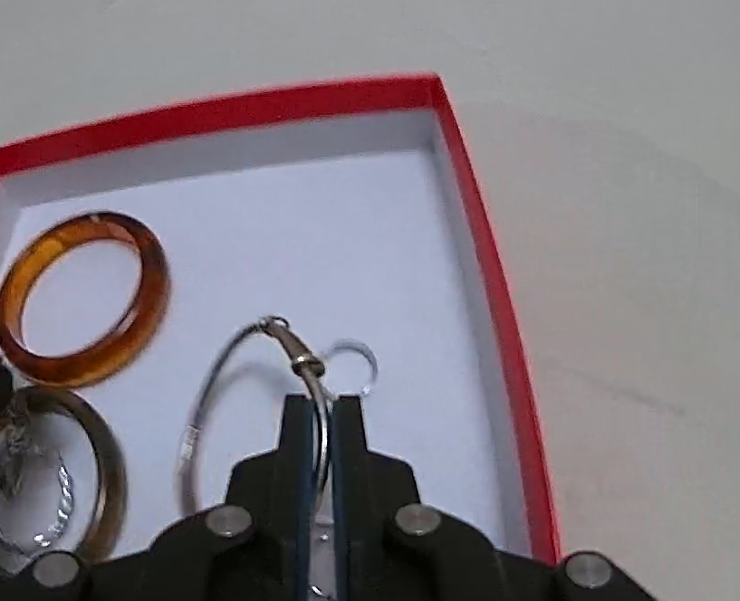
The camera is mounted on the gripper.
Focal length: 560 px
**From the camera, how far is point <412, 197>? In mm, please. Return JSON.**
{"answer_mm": 212}

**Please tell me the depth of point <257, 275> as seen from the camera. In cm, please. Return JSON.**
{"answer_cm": 19.9}

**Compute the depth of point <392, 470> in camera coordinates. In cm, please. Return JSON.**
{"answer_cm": 9.8}

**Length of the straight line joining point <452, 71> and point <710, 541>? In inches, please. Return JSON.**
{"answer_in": 9.6}

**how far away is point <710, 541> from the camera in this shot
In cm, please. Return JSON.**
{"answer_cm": 14.4}

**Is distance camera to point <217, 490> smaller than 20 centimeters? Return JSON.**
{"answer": true}

